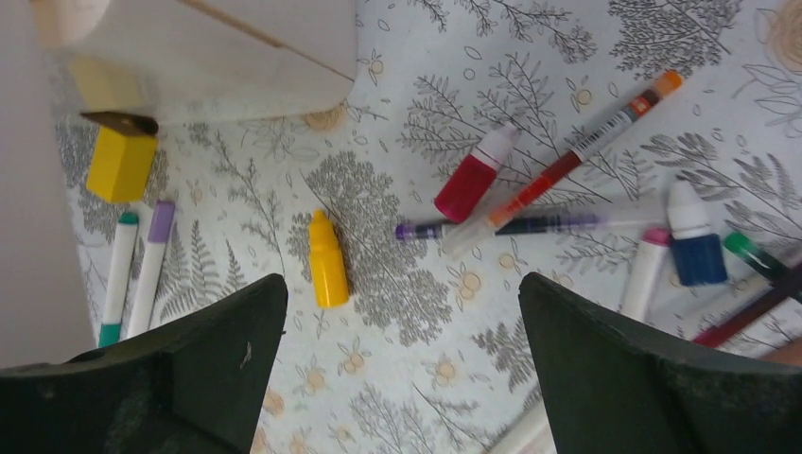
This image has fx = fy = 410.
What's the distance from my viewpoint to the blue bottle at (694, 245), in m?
Its depth is about 0.193 meters.
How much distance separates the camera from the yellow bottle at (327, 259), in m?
Maybe 0.252 meters.
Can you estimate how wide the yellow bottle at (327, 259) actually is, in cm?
That'd be about 2.1 centimeters.
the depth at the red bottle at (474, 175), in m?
Approximately 0.219 meters.
